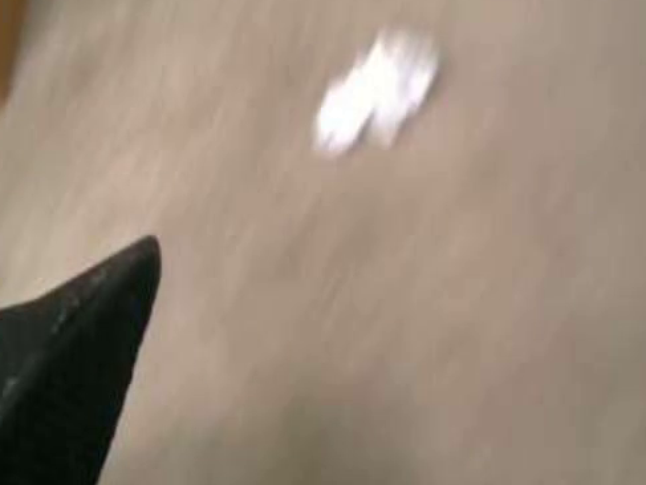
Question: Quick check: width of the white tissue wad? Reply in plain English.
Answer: Just about 2.9 inches.

